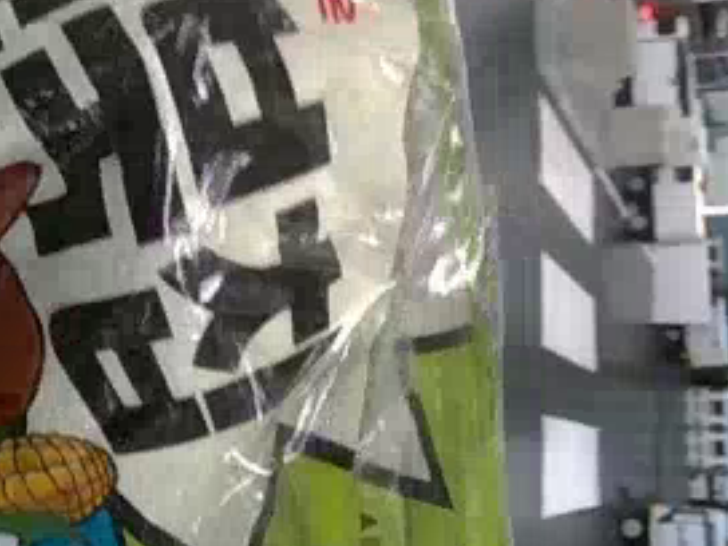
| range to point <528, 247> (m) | 5.25 |
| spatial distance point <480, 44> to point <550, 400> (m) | 1.93 |
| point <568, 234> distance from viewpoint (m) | 6.04 |
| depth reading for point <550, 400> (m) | 5.51 |
